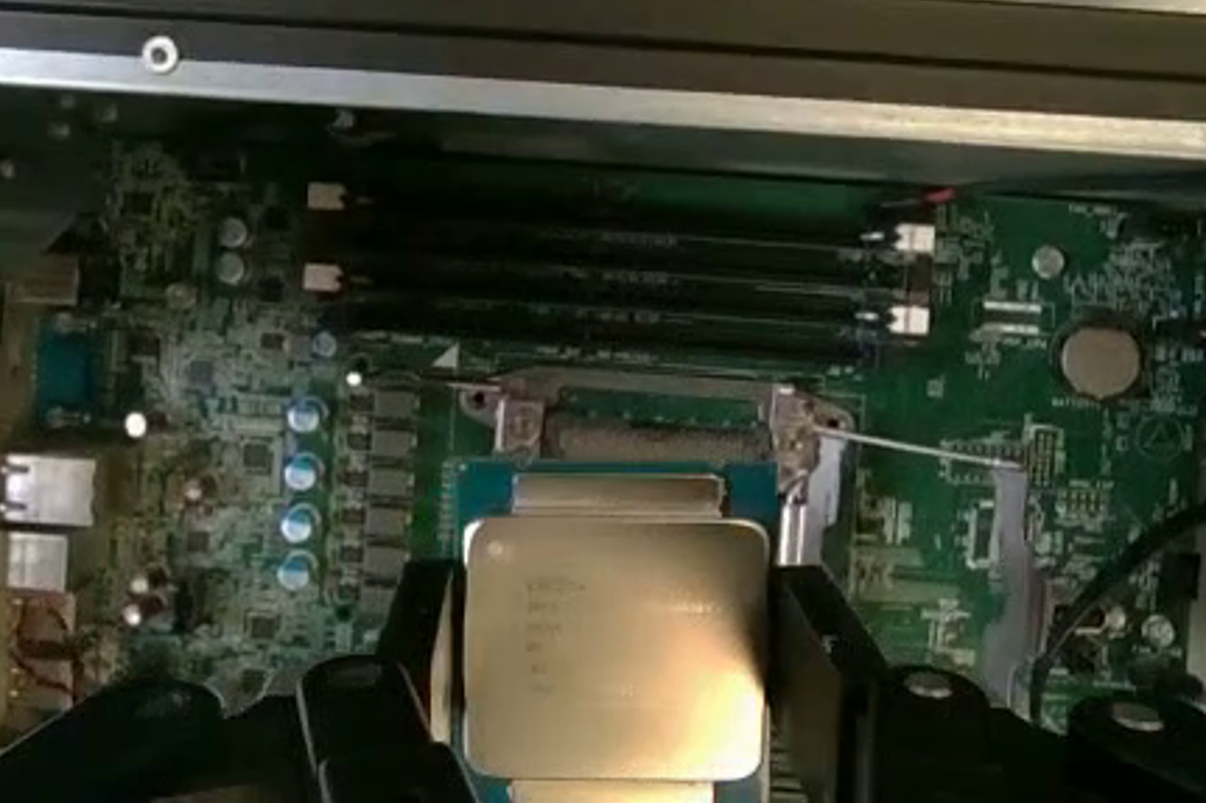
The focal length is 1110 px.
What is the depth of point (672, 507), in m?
0.142
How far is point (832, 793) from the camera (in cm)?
11.1
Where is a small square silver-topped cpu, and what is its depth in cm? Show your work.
Pixel: (616, 636)
Opposite edges: (612, 778), (617, 520)
Apparent span = sqrt((617 - 612)**2 + (778 - 520)**2) = 258 px
True span ~ 3.2 cm
Distance = focal length * true span / apparent span = 1110 * 3.2 / 258 = 13.8 cm
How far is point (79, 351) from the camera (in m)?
0.297
